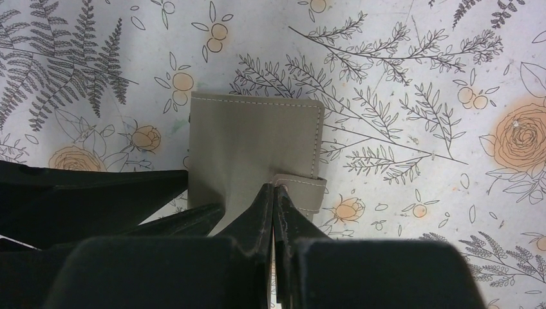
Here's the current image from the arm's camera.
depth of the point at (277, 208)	4 inches
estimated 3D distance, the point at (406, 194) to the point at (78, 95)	9 inches
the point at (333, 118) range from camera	7 inches
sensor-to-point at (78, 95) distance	7 inches
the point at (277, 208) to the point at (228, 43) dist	4 inches
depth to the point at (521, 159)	7 inches
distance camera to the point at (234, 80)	7 inches
